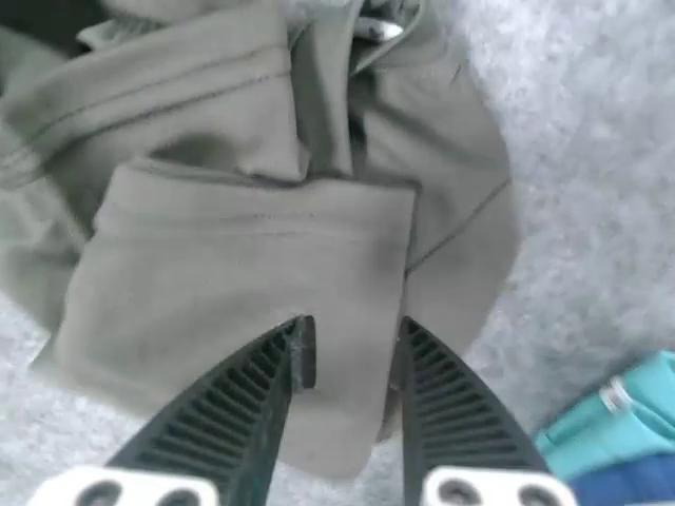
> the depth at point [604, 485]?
From where the picture was taken, point [604, 485] is about 174 millimeters away.
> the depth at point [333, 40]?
From where the picture was taken, point [333, 40] is about 157 millimeters away.
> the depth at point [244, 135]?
From where the picture was taken, point [244, 135] is about 167 millimeters away.
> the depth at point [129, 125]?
From where the picture was taken, point [129, 125] is about 166 millimeters away.
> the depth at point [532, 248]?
From where the picture was taken, point [532, 248] is about 185 millimeters away.
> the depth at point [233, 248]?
From where the picture was taken, point [233, 248] is about 173 millimeters away.
